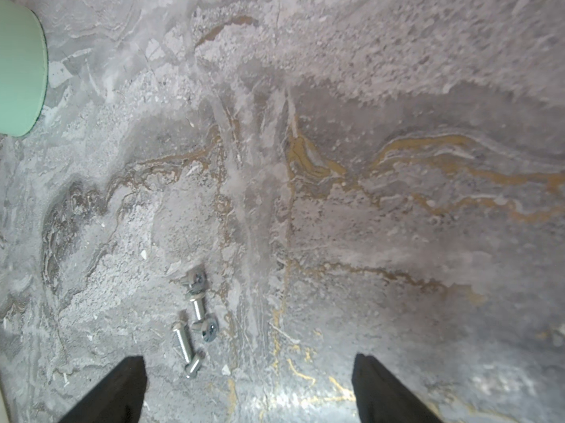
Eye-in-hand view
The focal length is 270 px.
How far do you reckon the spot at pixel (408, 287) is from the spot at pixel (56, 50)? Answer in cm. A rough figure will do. 29 cm
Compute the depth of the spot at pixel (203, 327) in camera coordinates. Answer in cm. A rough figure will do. 14 cm
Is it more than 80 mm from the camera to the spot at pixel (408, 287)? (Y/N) Y
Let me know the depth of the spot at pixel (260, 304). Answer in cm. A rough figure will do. 14 cm
